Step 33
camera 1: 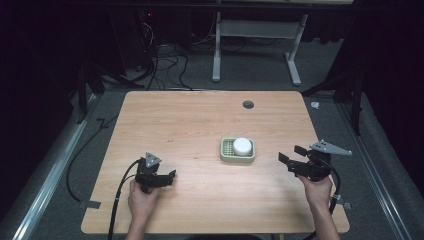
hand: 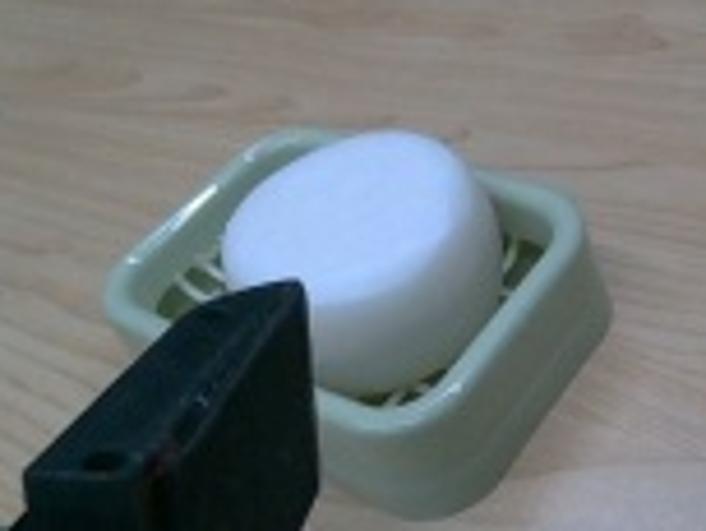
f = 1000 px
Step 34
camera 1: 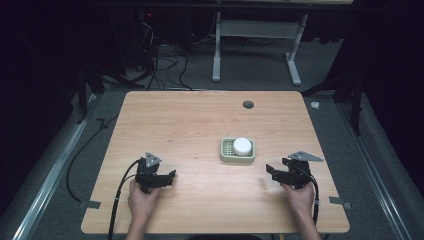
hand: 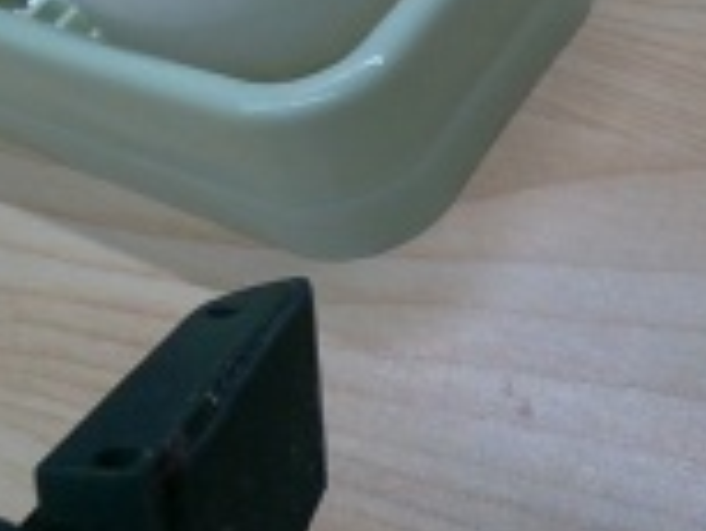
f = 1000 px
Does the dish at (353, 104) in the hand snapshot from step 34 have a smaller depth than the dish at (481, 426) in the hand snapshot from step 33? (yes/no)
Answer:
yes
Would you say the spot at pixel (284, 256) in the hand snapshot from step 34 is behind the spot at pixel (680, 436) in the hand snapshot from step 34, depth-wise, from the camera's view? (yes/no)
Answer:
yes
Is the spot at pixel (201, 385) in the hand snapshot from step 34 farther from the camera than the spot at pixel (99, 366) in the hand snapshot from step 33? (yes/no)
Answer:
no
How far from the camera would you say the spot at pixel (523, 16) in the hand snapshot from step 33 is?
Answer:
38.6 centimeters
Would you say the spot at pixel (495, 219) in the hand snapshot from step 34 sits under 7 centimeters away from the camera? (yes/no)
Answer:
no
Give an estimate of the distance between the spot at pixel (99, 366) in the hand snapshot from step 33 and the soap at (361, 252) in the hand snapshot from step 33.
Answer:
11.9 centimeters
